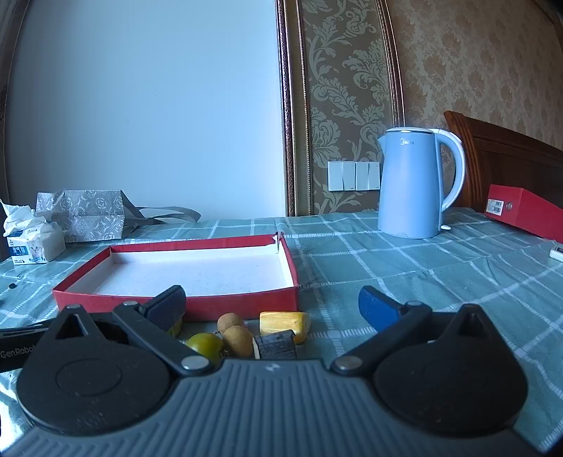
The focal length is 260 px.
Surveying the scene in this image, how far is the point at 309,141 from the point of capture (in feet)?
2.443

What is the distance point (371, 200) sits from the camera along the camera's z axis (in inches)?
31.56

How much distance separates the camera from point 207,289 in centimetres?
33.9

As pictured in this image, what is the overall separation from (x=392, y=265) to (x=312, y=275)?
0.132 m

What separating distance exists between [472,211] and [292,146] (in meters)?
0.644

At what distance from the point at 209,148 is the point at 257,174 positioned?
0.577 ft

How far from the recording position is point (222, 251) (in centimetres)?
43.9

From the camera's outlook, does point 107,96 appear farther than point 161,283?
Yes

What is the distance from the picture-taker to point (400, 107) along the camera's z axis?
28.81 inches

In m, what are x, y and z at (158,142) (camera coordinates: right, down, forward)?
(-0.375, -0.270, 0.782)

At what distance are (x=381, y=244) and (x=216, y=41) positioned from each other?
788 mm

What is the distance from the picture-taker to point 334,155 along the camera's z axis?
76.0 cm

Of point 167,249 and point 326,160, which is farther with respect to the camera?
point 326,160

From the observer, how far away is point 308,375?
52 millimetres

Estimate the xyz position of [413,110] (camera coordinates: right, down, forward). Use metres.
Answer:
(0.514, -0.412, 0.789)

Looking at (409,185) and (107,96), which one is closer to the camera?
(409,185)

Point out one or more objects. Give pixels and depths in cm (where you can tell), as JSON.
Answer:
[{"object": "dark-skinned slice", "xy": [276, 346], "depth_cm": 18.7}, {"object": "yellow chunk", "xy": [283, 323]}, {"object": "blue kettle", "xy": [410, 182], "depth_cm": 48.5}]

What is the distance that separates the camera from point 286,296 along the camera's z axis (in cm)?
26.6
